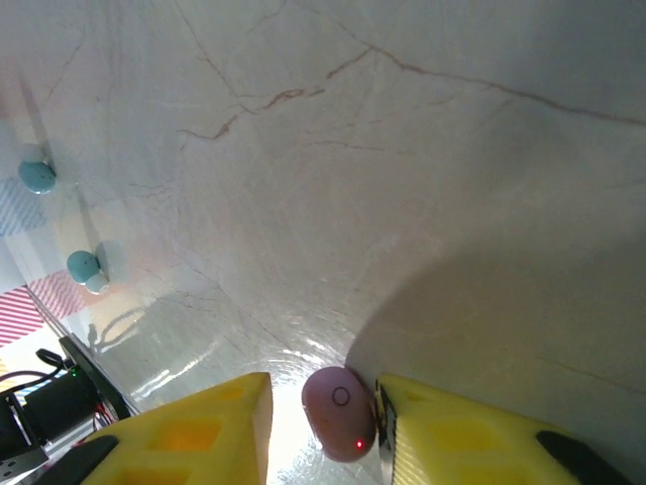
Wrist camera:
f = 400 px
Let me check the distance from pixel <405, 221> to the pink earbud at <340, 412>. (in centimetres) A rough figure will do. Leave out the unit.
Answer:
5
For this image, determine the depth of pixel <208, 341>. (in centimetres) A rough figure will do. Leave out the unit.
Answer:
16
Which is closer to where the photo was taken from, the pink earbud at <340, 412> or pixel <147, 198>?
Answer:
pink earbud at <340, 412>
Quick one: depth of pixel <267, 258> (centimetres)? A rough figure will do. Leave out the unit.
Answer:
10
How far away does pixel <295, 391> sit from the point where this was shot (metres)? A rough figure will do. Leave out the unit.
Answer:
0.12
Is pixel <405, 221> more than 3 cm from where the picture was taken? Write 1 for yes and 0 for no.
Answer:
1
